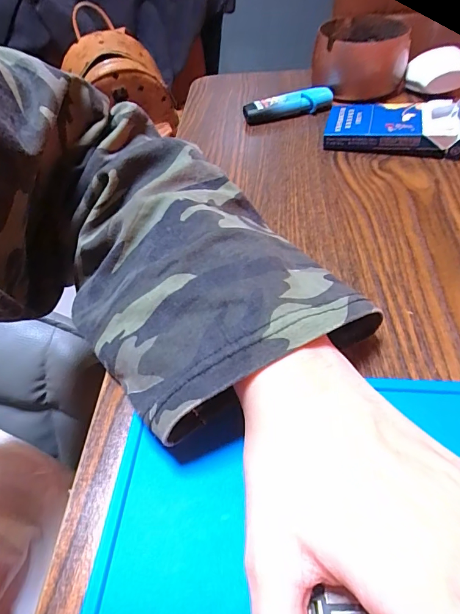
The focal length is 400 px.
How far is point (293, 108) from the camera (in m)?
0.36
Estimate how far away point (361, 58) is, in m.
0.36
